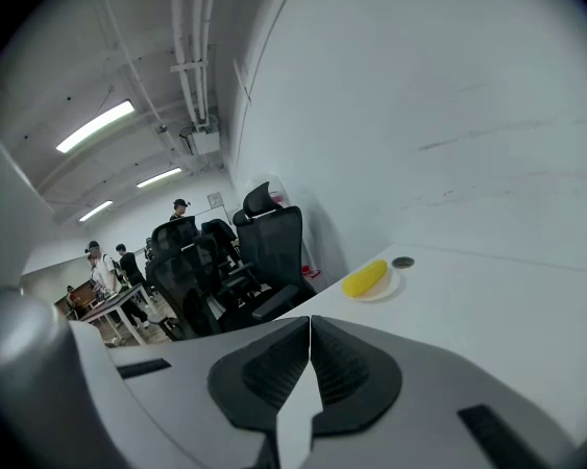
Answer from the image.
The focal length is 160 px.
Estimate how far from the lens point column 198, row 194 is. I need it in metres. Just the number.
4.551
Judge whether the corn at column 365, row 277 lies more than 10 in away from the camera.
yep
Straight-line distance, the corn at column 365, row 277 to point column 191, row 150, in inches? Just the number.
165.4
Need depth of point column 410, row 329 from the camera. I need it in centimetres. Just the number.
20.9
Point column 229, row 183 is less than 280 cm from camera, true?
nope
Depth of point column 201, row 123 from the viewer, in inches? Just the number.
87.4
